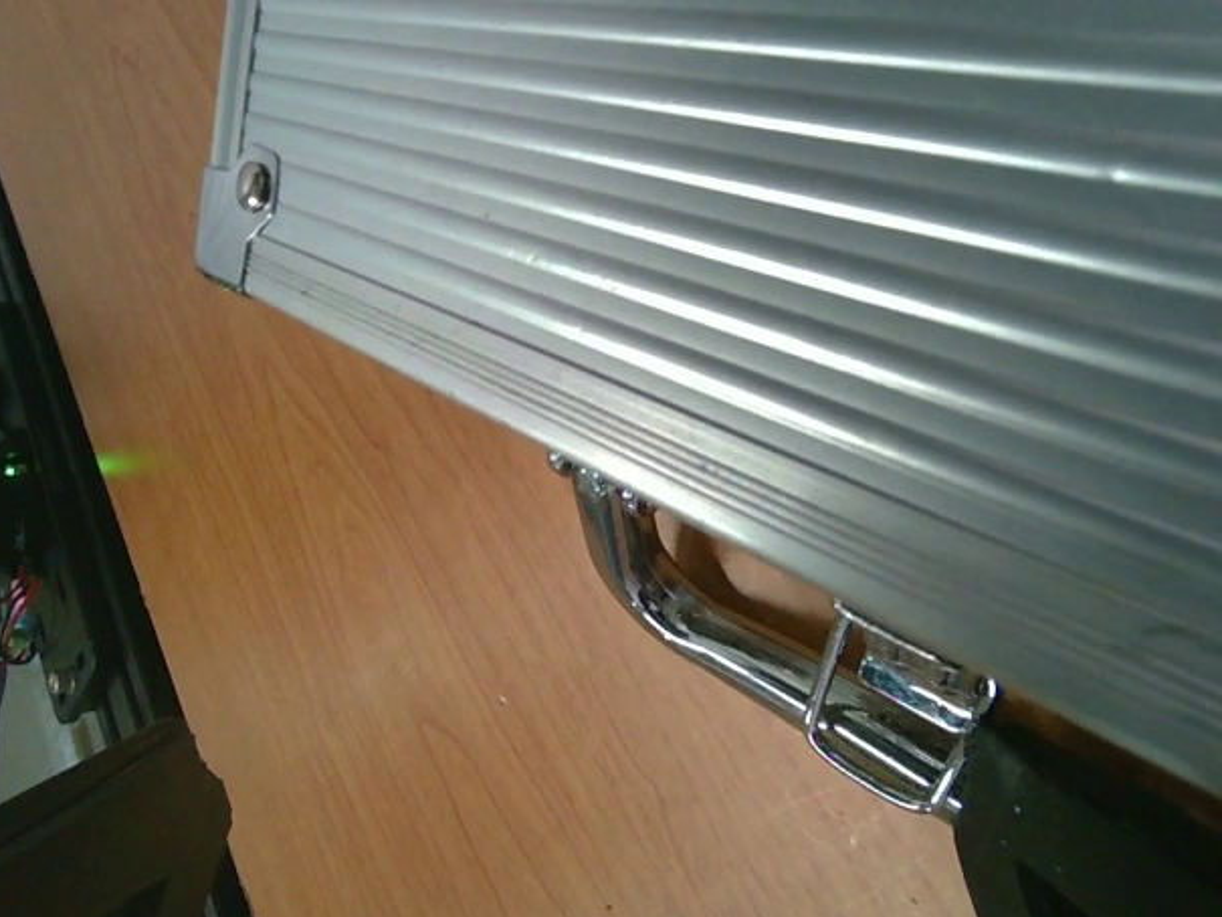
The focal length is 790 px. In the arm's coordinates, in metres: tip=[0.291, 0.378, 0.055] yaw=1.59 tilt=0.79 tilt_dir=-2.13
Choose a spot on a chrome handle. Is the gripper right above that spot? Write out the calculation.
Chrome handle: at (891, 718)
Going straight down, the gripper lands at: (744, 691)
Gap right in the picture: about 0.024 m
Gap up in the picture: about 0.002 m
Picture right, in the arm's axes = (cos(yaw), sin(yaw)) = (cos(1.59), sin(1.59)) = (-0.019, 1.000)
Picture up, in the arm's axes = (-sin(yaw), cos(yaw)) = (-1.000, -0.019)
Move = gap right * picture right + gap up * picture up = 0.024 * (-0.019, 1.000) + 0.002 * (-1.000, -0.019) = (-0.002, 0.024) m
New position = tip + move = (0.291, 0.378) + (-0.002, 0.024) = (0.289, 0.402) m
Distance to move = sqrt((-0.002)^2 + 0.024^2) = 0.024 m
Lined up (within 0.02 m)? 0.024 >= 0.02, so no
